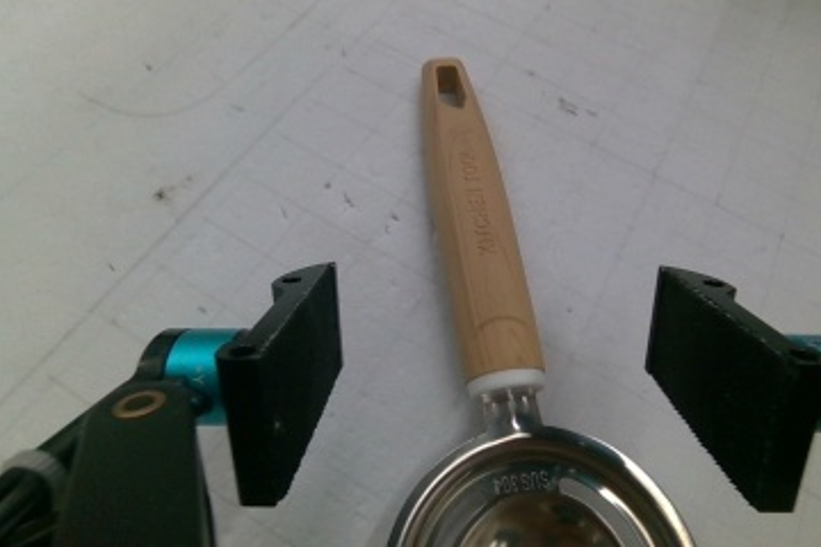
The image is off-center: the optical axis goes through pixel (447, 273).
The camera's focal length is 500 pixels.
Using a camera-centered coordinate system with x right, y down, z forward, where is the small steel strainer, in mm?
(22, 51, 120)
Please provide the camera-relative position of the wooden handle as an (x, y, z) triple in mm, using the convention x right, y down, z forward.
(12, 13, 127)
